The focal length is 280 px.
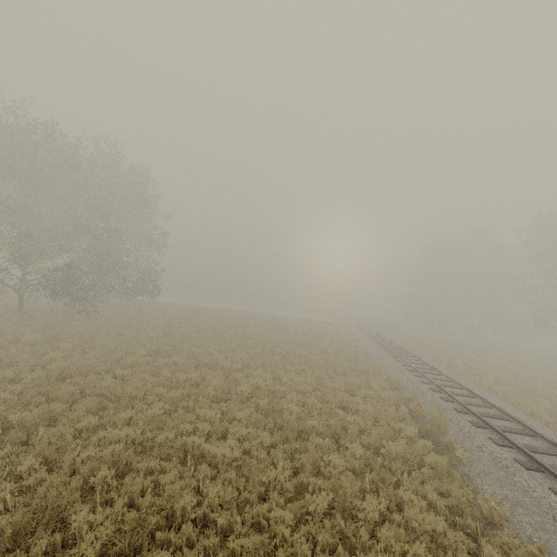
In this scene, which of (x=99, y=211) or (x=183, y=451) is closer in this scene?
(x=183, y=451)

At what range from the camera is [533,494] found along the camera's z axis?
675 cm

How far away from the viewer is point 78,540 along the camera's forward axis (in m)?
4.28

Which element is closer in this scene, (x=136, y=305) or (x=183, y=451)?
(x=183, y=451)

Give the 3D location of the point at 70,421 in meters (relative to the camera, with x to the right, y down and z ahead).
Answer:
(-5.87, 4.03, 7.84)

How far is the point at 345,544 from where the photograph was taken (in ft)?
17.7

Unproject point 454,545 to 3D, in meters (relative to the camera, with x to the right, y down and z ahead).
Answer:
(3.40, 5.15, 5.38)

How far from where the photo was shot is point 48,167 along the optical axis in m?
20.4

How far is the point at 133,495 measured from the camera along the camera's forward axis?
5668 millimetres

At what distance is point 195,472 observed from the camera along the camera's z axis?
6.53 m

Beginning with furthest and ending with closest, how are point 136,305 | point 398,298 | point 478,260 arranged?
point 398,298 → point 478,260 → point 136,305

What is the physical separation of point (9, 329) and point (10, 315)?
6.87 metres

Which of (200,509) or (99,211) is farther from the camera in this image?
(99,211)

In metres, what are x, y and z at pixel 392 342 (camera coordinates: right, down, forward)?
(11.52, 6.44, 28.03)

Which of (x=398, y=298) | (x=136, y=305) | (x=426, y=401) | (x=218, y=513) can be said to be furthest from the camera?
(x=398, y=298)

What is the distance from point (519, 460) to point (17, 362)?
1841cm

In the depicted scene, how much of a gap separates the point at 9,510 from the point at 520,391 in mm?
23005

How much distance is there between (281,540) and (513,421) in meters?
10.9

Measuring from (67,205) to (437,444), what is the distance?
94.6 ft

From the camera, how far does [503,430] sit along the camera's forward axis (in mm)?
9938

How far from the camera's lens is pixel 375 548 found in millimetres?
5207

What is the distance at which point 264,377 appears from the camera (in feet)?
43.8
